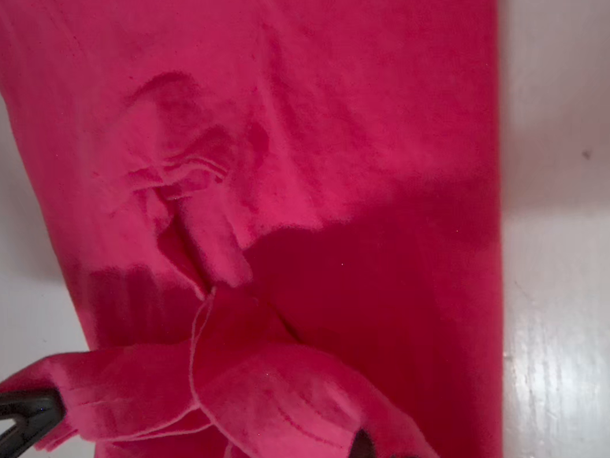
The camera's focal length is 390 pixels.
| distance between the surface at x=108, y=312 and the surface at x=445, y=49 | 0.219 m. |
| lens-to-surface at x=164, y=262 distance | 0.194 m. |
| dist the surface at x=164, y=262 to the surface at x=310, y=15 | 0.122 m. |
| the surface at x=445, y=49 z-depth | 0.108 m. |
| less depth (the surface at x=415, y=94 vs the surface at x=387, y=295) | The surface at x=415, y=94. |
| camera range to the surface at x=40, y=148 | 0.231 m. |
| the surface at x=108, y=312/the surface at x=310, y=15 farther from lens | The surface at x=108, y=312. |
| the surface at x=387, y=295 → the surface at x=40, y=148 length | 0.197 m. |
